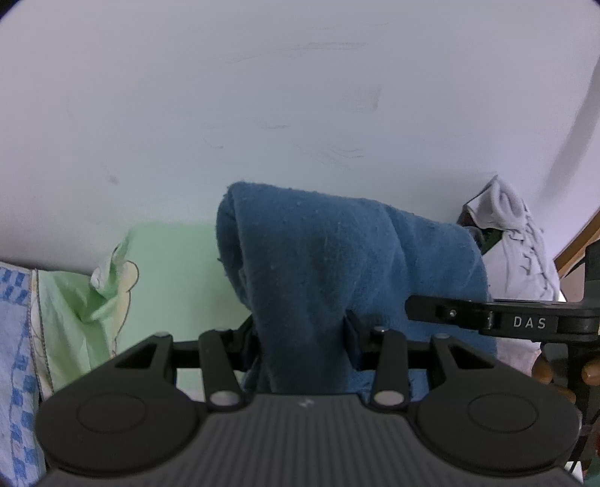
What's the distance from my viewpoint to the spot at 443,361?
7 centimetres
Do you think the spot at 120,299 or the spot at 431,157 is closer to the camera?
the spot at 120,299
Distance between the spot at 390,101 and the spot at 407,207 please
20 centimetres
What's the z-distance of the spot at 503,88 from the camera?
29 centimetres
